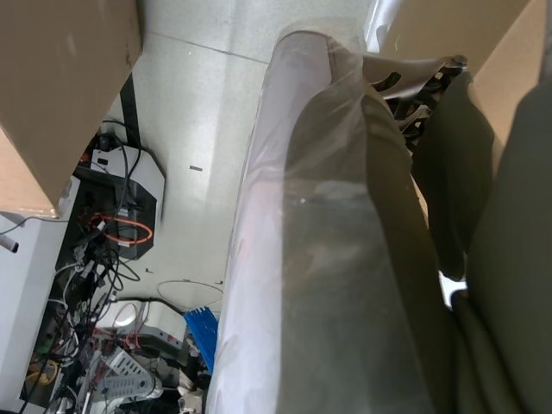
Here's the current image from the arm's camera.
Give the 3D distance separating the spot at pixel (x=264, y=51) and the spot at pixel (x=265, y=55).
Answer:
Going straight from the spot at pixel (x=264, y=51) to the spot at pixel (x=265, y=55) covers 1.0 cm.
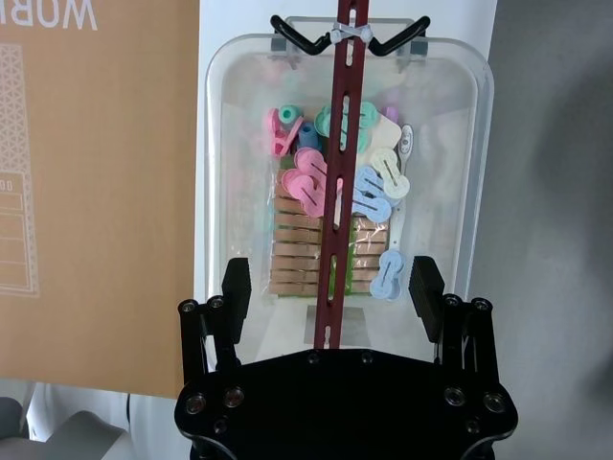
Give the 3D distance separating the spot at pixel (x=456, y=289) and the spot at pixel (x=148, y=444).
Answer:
Going straight from the spot at pixel (x=456, y=289) to the spot at pixel (x=148, y=444) covers 69.7 cm.
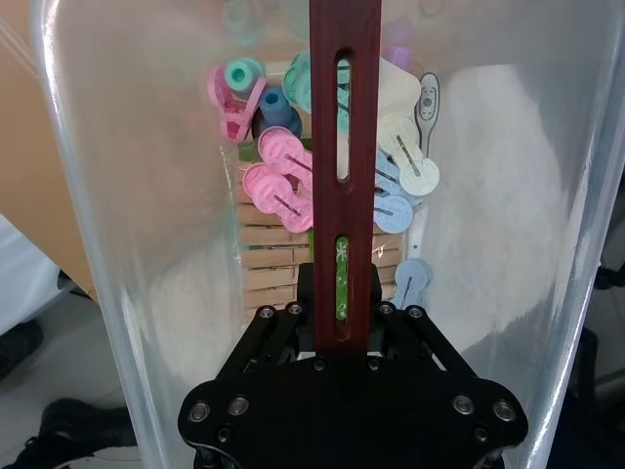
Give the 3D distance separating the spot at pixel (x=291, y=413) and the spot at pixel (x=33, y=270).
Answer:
Going straight from the spot at pixel (x=291, y=413) to the spot at pixel (x=33, y=270) covers 75.5 cm.
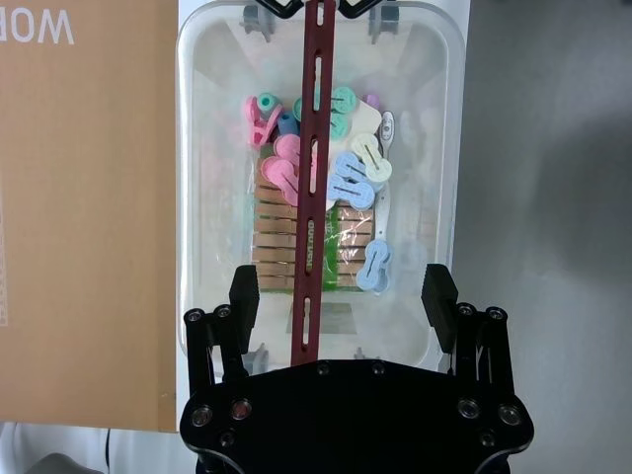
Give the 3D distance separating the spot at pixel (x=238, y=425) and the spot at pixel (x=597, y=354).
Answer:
Going straight from the spot at pixel (x=238, y=425) to the spot at pixel (x=597, y=354) covers 128.6 cm.
